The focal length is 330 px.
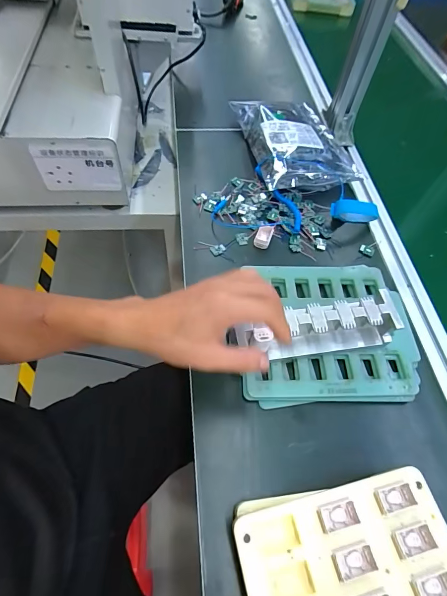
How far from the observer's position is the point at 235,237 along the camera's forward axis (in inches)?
19.70

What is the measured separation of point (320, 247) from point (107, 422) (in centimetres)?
40.6

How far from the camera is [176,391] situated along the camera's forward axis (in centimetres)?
51.9

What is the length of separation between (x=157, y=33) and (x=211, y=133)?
204mm

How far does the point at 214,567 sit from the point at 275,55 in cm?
116.4

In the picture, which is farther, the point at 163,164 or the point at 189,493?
the point at 189,493

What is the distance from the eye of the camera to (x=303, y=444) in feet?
1.171

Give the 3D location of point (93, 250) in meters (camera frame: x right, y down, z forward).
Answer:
(-0.534, -0.193, 1.377)

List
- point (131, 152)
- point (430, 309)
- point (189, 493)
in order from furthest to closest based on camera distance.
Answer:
point (189, 493) > point (131, 152) > point (430, 309)

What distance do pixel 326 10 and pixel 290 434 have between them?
1183 mm

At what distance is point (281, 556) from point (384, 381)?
0.217 m

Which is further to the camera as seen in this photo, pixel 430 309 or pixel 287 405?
pixel 430 309

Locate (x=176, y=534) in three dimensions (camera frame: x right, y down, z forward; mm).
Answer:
(-128, 650, 903)

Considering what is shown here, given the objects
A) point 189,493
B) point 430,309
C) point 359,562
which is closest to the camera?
point 359,562

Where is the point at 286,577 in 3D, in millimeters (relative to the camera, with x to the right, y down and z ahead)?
(50, 222, 259)

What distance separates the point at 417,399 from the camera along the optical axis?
1.262 feet

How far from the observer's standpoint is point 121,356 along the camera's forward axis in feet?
2.762

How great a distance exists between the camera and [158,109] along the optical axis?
0.803 meters

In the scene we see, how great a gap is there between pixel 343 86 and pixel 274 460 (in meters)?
0.635

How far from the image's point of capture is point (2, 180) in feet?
1.779

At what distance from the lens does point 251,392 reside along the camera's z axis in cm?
37.2

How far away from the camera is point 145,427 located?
491mm
